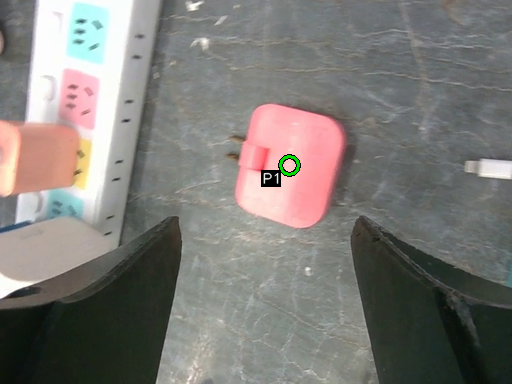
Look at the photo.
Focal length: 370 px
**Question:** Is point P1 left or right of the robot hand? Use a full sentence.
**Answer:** Horizontally, point P1 is offset from the gripper to the right.

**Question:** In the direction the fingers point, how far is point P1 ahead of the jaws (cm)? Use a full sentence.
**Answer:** In the pointing direction, the distance still to close between the jaws and point P1 is 5.6 centimetres.

